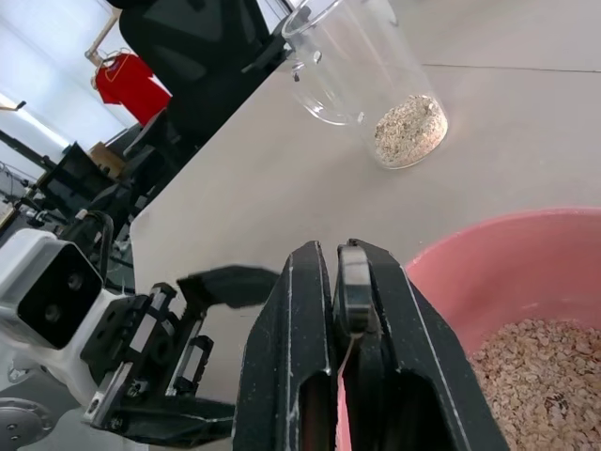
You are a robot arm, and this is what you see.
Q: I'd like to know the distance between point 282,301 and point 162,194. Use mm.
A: 599mm
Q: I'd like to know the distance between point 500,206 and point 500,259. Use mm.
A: 62mm
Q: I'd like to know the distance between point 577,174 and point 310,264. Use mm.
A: 174mm
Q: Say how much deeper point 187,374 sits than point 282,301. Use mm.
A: 111mm
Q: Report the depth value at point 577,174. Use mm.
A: 182mm
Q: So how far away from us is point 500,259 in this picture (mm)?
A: 152mm
